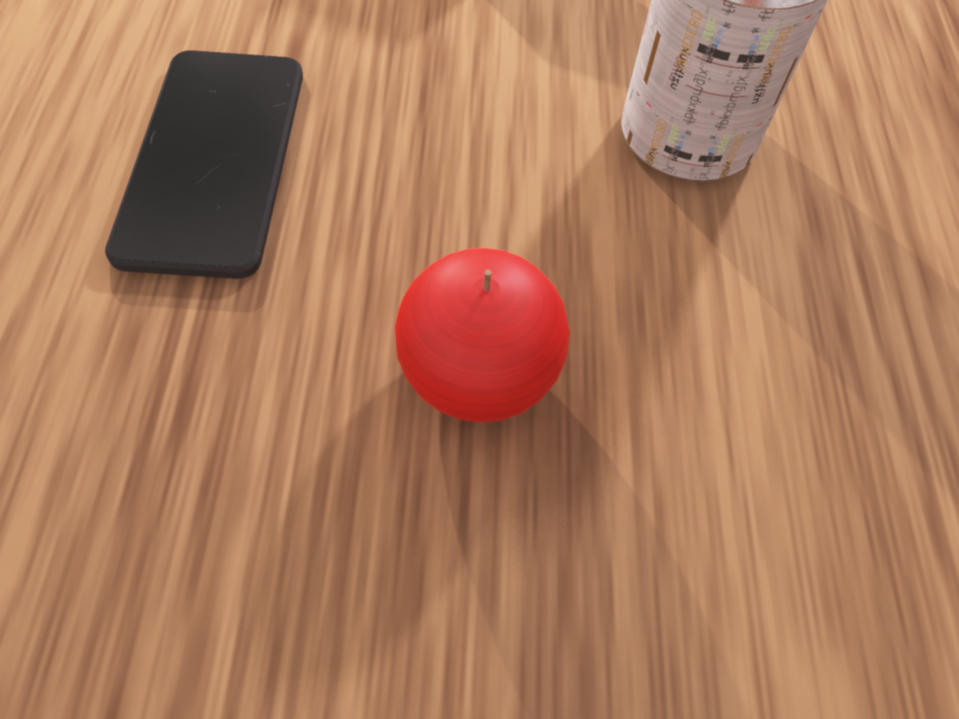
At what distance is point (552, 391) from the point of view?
0.362 meters

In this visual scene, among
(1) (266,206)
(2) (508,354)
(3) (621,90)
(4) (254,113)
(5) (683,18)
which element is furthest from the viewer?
(3) (621,90)

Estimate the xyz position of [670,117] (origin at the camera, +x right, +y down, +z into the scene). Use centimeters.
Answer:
(9.2, -11.7, 39.8)

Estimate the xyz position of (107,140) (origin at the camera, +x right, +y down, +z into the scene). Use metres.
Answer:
(-0.192, -0.113, 0.424)

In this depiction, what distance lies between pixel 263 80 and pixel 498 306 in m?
0.224

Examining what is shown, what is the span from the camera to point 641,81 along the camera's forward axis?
0.404m

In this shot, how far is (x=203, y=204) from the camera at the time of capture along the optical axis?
1.297 feet

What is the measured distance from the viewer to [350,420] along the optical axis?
35.0 centimetres

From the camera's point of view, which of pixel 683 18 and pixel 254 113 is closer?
pixel 683 18

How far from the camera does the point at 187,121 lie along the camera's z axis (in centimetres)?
42.2

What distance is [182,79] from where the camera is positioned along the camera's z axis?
1.437 ft

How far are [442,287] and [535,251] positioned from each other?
103mm

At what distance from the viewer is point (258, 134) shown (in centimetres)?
42.0

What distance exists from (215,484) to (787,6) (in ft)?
0.997

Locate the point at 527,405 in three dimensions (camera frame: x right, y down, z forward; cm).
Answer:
(1.9, 1.8, 32.4)

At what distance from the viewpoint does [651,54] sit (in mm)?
387

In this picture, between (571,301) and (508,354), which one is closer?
(508,354)

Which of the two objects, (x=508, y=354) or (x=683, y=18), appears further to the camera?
(x=683, y=18)

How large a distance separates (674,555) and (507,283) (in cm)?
12.7

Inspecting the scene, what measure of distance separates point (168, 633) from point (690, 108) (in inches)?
12.48

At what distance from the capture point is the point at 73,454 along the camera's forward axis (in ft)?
1.102

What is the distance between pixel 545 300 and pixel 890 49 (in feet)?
1.073

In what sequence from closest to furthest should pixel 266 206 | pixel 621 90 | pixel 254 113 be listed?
pixel 266 206 < pixel 254 113 < pixel 621 90
